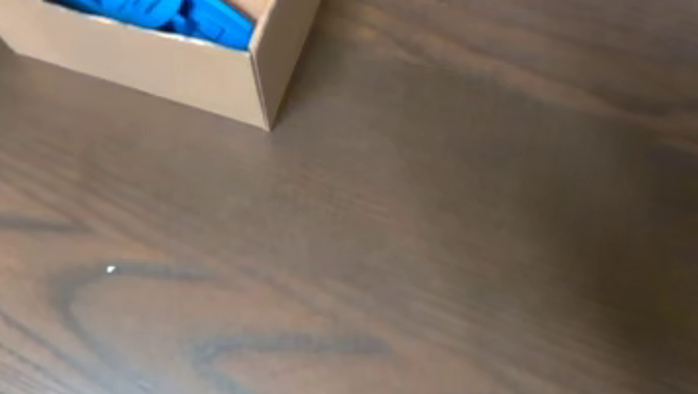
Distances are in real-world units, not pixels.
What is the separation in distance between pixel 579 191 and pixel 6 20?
14.35 inches

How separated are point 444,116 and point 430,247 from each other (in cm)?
8.6

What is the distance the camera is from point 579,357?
37.9 cm

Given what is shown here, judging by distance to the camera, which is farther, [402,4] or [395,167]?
[402,4]

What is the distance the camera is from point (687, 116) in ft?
1.395

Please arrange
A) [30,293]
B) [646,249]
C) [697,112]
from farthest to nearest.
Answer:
[697,112], [646,249], [30,293]

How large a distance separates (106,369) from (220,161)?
14.7cm

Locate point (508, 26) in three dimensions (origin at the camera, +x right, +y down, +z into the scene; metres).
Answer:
(0.102, -0.111, 0.440)

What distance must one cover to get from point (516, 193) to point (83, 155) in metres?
0.277

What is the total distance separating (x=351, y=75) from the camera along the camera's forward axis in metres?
0.426

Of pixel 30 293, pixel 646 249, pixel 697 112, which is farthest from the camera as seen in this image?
pixel 697 112

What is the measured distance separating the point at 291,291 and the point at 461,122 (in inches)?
5.98

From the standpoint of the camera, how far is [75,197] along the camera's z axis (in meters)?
0.394

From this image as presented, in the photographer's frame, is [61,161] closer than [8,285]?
No

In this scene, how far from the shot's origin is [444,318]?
1.253 feet

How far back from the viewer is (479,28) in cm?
43.9

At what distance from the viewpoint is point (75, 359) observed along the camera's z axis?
0.364m

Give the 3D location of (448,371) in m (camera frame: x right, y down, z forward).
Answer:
(0.056, 0.101, 0.373)

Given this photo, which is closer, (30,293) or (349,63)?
(30,293)

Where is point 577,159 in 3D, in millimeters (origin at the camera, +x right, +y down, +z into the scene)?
(138, -22, 414)

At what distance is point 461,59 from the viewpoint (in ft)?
1.416

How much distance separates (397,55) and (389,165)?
7.7 cm

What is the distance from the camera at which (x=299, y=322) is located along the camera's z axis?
0.377 meters
